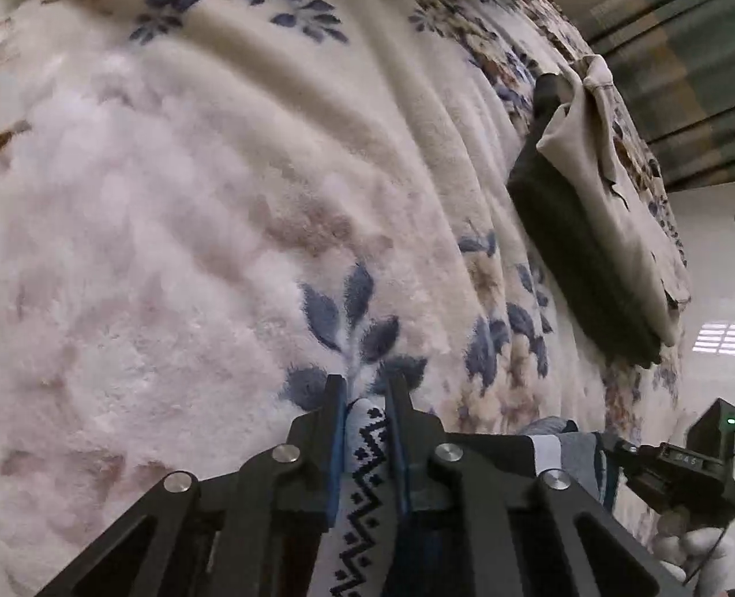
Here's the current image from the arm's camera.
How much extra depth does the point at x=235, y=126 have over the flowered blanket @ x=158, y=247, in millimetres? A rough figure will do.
Around 28 mm
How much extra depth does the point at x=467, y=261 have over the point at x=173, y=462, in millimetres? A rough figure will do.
Around 111 mm
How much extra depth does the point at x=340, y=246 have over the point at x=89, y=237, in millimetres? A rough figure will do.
Around 62 mm
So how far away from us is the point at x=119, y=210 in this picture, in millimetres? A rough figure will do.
Around 107 mm
